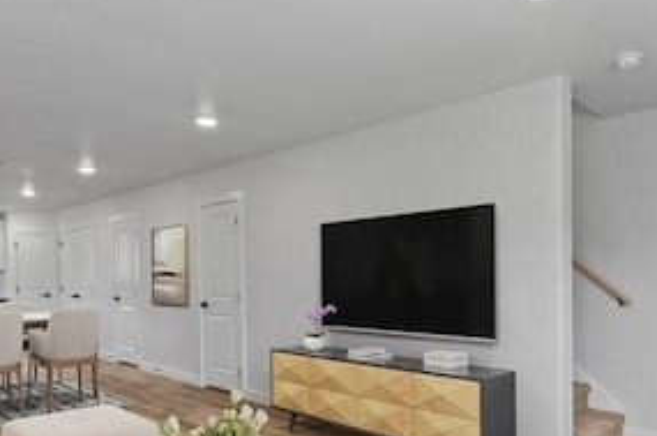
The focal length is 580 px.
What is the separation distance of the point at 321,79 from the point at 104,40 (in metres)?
1.15

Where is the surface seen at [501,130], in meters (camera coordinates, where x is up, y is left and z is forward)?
(0.54, -1.11, 3.64)

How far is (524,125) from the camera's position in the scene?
351 centimetres

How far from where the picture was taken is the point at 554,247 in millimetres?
3313

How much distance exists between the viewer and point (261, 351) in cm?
556

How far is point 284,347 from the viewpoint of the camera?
17.0ft

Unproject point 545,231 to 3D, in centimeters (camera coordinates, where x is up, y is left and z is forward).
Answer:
(-9, -132, 337)

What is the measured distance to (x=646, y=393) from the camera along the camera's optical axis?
152 inches

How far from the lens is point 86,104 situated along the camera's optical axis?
4110 mm

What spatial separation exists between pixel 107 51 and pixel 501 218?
241cm

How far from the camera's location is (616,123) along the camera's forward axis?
4.20 m

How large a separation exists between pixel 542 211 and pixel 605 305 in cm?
132

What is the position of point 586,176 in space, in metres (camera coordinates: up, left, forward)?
(0.31, -2.02, 4.35)

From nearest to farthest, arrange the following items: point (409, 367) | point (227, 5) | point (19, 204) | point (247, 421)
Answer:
1. point (247, 421)
2. point (227, 5)
3. point (409, 367)
4. point (19, 204)

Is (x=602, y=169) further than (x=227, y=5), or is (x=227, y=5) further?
(x=602, y=169)

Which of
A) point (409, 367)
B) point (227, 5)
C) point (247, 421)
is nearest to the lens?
point (247, 421)

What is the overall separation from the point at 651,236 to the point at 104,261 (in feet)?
24.0

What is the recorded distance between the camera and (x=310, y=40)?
295 centimetres

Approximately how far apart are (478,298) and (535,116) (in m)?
1.19

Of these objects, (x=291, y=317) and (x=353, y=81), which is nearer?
(x=353, y=81)

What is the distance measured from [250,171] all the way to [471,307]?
113 inches

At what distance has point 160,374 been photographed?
7.26 m
